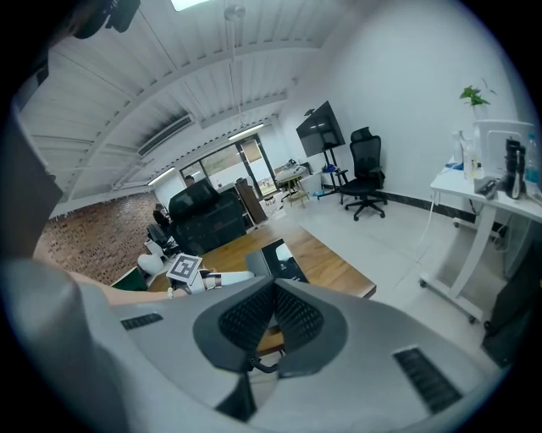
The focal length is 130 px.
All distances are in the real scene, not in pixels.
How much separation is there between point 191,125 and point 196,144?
1.744m

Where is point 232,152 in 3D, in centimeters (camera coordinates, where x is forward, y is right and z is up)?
(393.7, -132.3, 213.6)

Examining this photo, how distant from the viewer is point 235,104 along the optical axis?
2.316 m

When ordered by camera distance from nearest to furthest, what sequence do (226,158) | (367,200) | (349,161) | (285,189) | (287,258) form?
1. (287,258)
2. (367,200)
3. (349,161)
4. (285,189)
5. (226,158)

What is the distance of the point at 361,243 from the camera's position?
1.131m

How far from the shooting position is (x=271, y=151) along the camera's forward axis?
4.136 meters

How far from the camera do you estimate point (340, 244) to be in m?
1.267

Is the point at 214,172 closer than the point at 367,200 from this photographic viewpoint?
No

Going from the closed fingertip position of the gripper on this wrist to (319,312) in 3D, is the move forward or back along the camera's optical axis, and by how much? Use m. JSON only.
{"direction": "back", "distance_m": 0.038}

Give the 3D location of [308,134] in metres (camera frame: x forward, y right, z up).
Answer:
(2.065, 0.676, 1.510)

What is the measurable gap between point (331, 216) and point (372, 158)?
978 mm

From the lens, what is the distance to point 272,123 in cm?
373.0

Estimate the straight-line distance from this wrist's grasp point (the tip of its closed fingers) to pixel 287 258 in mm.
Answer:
190

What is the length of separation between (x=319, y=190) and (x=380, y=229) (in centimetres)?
196.2

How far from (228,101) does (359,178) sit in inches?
115.12

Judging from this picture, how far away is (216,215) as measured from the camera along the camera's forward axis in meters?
0.711

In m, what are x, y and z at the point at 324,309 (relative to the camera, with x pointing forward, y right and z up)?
(0.069, 0.035, -0.061)

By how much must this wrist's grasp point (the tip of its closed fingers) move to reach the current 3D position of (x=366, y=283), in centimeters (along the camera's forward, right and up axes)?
(9.7, 19.6, -8.3)

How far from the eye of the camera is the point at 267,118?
372.1cm

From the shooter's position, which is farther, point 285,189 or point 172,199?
point 285,189

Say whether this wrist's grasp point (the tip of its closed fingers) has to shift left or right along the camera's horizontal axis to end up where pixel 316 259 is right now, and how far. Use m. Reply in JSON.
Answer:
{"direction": "right", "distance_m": 0.130}

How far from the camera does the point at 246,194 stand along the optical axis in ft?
6.780

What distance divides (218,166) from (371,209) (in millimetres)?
4326

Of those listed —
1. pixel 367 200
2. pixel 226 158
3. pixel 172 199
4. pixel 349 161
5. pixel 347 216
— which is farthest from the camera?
pixel 226 158

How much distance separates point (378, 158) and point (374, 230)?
33.94 inches

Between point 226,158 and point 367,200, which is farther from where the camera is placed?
point 226,158

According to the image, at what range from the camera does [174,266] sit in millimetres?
222
